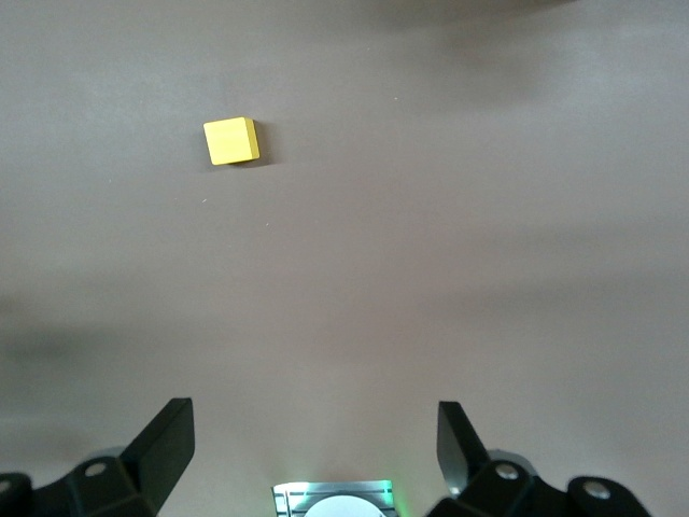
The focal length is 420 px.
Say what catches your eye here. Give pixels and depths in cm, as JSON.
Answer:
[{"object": "block", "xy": [231, 141], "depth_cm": 49.7}]

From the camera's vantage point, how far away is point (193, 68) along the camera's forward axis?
1.711ft

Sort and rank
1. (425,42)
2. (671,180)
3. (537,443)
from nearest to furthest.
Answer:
(425,42), (671,180), (537,443)

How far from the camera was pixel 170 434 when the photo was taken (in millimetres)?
130

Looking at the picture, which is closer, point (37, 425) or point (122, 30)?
point (122, 30)

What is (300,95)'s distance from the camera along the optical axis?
525 mm

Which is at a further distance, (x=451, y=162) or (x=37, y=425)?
(x=37, y=425)

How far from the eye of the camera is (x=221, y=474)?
2.251ft

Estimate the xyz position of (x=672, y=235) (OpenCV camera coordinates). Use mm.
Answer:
(437, -33, 555)

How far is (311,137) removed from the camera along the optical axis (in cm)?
53.9

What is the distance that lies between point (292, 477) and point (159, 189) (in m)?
0.499

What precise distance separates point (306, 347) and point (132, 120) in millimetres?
390

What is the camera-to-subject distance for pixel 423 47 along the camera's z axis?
19.91 inches

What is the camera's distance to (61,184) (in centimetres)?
56.7

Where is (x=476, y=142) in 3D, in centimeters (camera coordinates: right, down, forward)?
(16.6, -15.1, 53.3)

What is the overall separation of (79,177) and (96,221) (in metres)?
0.063

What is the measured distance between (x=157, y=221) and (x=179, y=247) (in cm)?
4.5

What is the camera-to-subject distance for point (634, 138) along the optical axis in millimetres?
524
